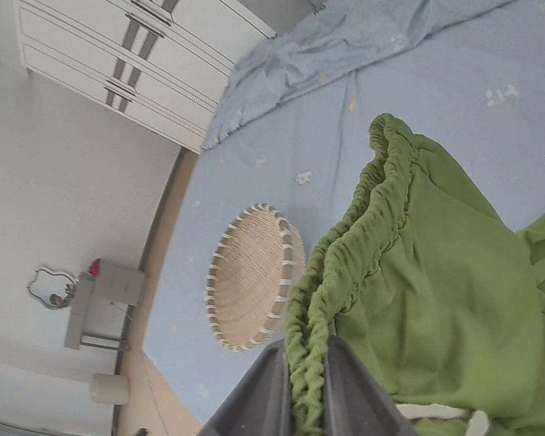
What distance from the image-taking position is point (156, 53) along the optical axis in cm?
131.1

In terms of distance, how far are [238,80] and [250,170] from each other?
20.74 inches

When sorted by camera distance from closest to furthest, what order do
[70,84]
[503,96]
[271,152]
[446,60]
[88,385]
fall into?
1. [503,96]
2. [446,60]
3. [271,152]
4. [70,84]
5. [88,385]

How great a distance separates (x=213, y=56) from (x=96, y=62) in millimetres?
897

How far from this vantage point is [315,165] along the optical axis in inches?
21.59

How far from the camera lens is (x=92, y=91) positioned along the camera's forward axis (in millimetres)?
1740

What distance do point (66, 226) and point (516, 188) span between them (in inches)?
128.63

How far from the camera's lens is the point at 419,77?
1.327ft

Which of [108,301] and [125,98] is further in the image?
[108,301]

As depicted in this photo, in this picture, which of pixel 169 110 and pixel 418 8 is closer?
pixel 418 8

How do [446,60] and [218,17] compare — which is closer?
[446,60]

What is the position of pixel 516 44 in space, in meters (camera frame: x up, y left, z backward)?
(0.279, -0.386, -0.259)

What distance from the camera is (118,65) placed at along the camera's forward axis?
1.441m

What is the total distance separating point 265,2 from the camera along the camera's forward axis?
1.041m

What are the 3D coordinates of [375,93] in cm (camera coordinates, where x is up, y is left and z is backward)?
(25.8, -21.0, -48.1)

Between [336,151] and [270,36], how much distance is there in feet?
3.112

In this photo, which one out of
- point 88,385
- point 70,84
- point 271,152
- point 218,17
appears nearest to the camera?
point 271,152

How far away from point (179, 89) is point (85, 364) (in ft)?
10.088

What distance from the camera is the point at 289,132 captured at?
2.239 feet

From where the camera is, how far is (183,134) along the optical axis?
2157mm

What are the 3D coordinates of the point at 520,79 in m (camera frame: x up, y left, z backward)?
(0.202, -0.357, -0.250)

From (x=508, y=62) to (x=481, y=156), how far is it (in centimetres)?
17.9

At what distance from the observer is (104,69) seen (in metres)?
1.488
